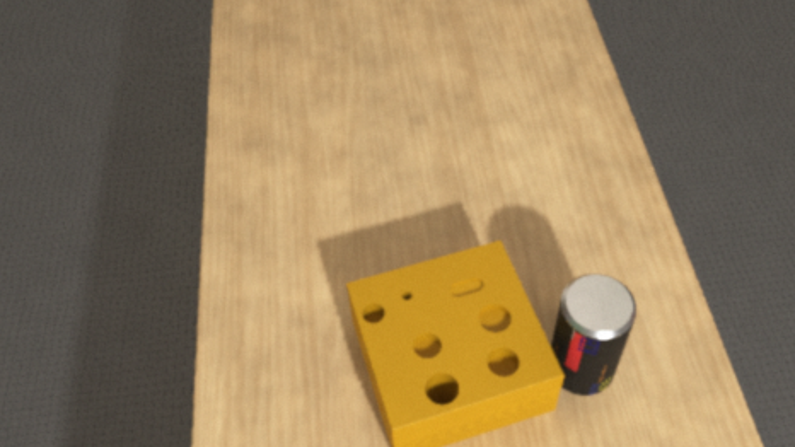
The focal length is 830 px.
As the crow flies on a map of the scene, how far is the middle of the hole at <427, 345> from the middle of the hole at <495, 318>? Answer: About 7 centimetres
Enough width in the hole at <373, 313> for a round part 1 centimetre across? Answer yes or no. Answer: Yes
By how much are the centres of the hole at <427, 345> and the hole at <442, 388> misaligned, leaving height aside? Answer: About 4 centimetres
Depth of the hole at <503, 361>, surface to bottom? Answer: About 2 centimetres
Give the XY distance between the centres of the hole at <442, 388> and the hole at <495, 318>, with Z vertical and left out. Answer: About 9 centimetres
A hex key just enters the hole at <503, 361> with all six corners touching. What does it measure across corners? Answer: About 3 centimetres
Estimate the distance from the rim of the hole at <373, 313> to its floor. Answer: About 2 centimetres
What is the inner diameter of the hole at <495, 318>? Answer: About 3 centimetres
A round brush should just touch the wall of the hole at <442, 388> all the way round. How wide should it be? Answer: About 3 centimetres
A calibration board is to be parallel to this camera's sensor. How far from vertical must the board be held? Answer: About 54 deg
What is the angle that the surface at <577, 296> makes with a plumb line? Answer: About 89 deg
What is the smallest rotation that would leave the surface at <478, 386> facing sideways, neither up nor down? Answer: About 90 deg
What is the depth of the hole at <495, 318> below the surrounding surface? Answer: About 1 centimetre
